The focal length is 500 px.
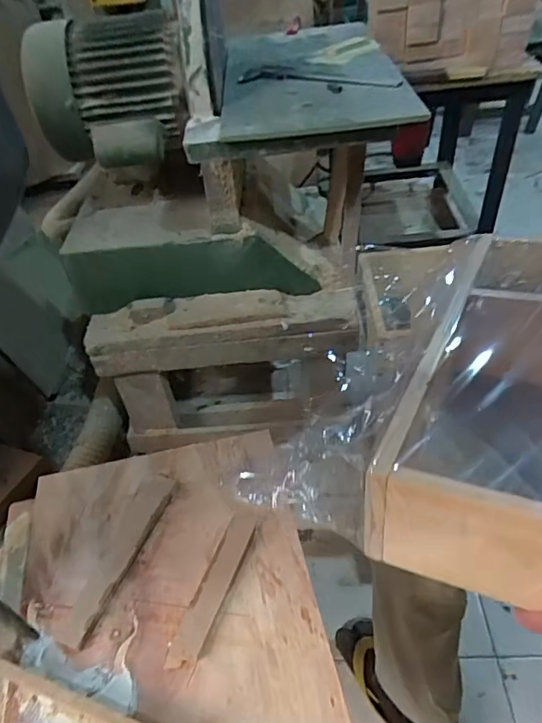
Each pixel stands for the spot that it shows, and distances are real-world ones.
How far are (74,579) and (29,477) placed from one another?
0.63 m

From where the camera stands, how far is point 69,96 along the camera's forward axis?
755 millimetres

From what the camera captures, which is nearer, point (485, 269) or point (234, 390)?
point (485, 269)

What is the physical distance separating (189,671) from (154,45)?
2.567ft

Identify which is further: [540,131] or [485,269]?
[540,131]

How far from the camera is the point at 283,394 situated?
3.779 feet

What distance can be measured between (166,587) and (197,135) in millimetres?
516

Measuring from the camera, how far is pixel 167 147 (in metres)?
0.81

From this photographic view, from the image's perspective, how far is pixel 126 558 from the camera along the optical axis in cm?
41.7

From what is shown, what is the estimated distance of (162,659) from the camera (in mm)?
353

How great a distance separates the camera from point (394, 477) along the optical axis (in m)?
0.30

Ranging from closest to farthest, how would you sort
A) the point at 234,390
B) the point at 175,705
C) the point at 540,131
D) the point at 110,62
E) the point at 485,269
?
1. the point at 175,705
2. the point at 485,269
3. the point at 110,62
4. the point at 234,390
5. the point at 540,131

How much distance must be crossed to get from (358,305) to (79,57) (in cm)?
53.0

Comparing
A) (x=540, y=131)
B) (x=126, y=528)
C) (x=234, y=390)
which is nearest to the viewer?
(x=126, y=528)

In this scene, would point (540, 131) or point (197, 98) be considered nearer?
point (197, 98)

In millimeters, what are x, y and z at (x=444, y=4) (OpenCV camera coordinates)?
(328, -665, 1069)

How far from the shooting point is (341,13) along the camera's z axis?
1.63 meters

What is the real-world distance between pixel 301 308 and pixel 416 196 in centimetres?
114.6

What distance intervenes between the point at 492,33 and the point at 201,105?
73.3 cm

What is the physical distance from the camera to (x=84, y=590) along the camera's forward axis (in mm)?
398

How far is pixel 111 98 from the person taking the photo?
766mm

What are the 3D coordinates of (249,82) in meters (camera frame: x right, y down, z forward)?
(-0.032, -0.383, 0.767)

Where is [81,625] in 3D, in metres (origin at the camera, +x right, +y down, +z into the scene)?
(-0.153, 0.213, 0.370)
